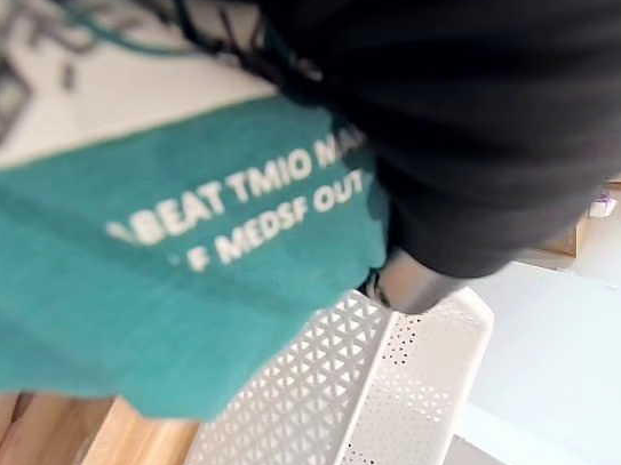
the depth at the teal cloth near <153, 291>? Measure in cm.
About 5.1 centimetres
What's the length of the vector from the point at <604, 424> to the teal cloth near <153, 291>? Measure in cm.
About 161.3 centimetres
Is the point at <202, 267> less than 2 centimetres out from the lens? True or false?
False
